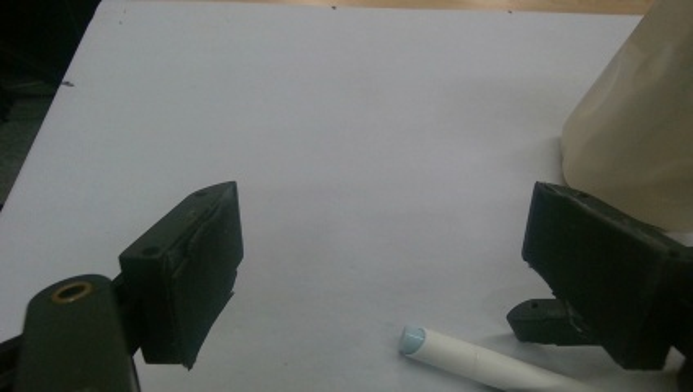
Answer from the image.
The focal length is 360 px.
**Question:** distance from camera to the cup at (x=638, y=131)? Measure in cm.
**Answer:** 17.2 cm

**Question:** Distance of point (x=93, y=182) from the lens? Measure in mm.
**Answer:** 184 mm

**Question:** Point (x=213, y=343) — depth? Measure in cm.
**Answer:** 14.1 cm

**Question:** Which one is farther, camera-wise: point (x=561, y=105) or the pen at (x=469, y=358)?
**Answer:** point (x=561, y=105)

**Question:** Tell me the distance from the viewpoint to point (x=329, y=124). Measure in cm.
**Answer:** 23.5 cm

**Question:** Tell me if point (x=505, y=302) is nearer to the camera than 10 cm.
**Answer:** no

